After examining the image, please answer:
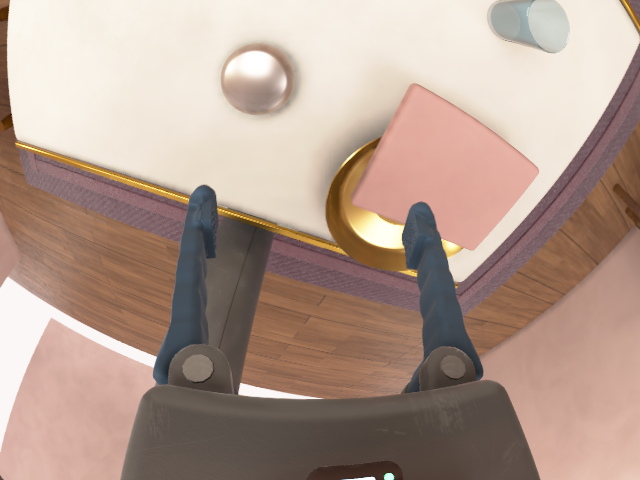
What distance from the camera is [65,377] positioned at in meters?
2.201

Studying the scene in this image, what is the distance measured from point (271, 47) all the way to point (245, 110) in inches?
4.11

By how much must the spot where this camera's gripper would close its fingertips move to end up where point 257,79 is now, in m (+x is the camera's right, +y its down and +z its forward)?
(-0.085, -0.211, 0.158)

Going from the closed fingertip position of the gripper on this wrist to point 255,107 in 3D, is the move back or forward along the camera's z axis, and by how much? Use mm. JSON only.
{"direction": "forward", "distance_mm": 188}

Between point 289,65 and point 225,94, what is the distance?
0.348 ft

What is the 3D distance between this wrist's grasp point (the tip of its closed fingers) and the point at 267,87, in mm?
270

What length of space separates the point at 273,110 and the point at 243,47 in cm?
10.9

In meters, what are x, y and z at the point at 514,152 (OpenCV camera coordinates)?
(0.285, -0.128, 0.313)

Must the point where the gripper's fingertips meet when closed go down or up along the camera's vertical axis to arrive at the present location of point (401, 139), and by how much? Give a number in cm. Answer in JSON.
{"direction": "up", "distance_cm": 11.2}

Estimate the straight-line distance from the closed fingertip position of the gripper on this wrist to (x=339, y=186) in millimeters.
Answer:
281

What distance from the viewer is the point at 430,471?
0.038 m

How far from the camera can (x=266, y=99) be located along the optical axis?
1.164ft

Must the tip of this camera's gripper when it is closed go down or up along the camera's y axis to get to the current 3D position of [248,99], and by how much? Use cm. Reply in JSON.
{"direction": "up", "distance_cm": 18.9}

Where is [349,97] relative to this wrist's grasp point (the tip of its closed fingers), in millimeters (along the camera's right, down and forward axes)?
(48, -196, 192)

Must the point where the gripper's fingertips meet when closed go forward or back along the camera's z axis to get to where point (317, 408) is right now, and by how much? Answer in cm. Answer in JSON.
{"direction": "back", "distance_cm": 12.4}

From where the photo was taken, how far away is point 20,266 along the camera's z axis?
5.604 feet

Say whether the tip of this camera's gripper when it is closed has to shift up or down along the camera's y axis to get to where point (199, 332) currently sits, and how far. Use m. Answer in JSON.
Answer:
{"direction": "down", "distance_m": 0.048}

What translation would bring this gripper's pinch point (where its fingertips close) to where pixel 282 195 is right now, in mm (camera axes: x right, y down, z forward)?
(-66, -65, 322)

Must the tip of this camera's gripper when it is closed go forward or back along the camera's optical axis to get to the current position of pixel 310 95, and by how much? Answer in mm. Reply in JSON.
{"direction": "forward", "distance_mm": 193}

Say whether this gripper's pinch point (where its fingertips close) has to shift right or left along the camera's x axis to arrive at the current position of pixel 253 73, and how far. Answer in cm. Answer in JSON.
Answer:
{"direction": "left", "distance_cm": 9.0}
